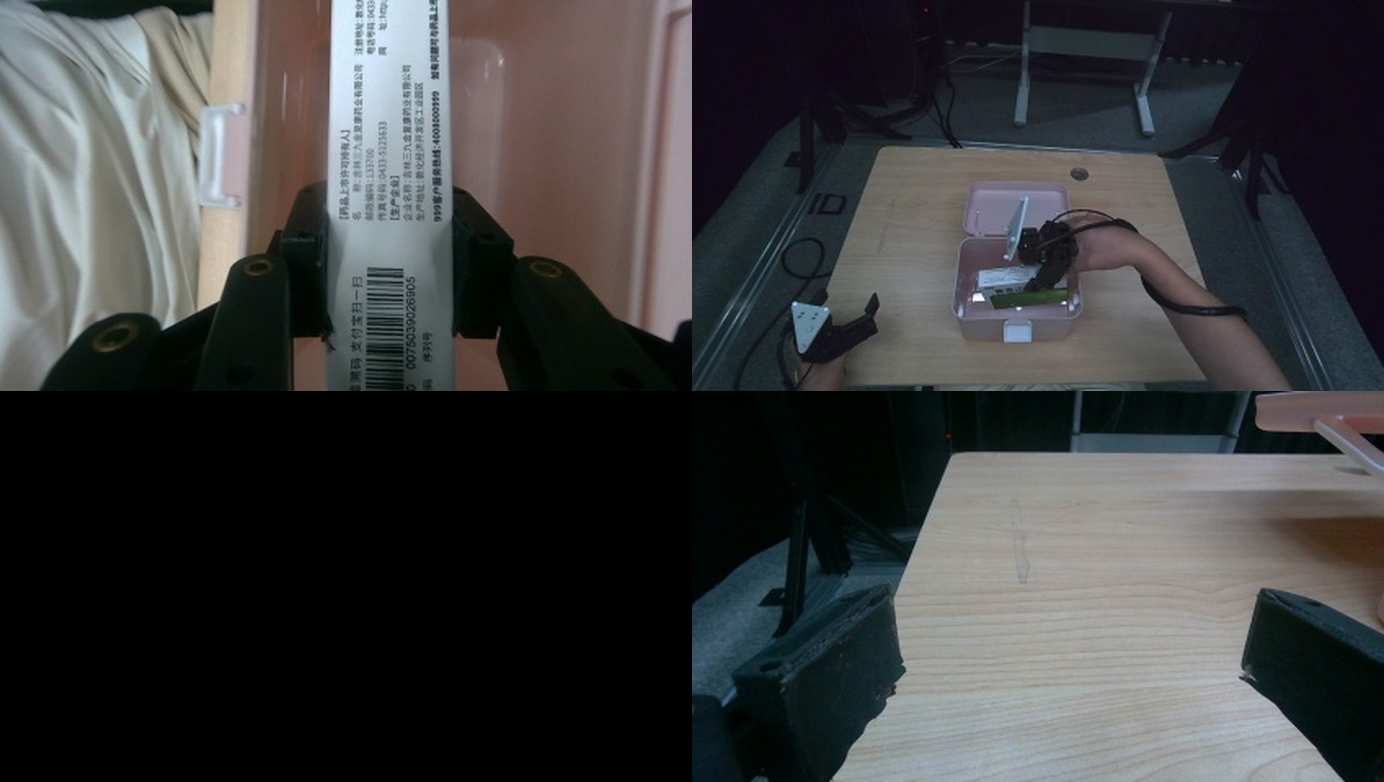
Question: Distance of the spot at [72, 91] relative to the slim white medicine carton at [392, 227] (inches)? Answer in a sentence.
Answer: As the crow flies, the slim white medicine carton at [392, 227] to the spot at [72, 91] is 10.8 in.

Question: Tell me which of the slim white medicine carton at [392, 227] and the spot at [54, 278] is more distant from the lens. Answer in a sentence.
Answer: Checking the slim white medicine carton at [392, 227] against the spot at [54, 278], the farther from the camera turns out to be the spot at [54, 278].

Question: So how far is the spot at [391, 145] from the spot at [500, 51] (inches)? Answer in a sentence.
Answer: The actual distance between the spot at [391, 145] and the spot at [500, 51] is close to 8.7 in.

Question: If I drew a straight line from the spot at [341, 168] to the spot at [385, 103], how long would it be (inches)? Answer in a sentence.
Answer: A string stretched from the spot at [341, 168] to the spot at [385, 103] would measure 0.8 in.

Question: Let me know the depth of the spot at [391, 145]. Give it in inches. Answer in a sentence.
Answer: Along the camera's viewing axis, the spot at [391, 145] is 3.3 in out.

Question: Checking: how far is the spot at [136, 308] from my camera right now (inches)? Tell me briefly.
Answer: The spot at [136, 308] sits 10.5 in from the camera.

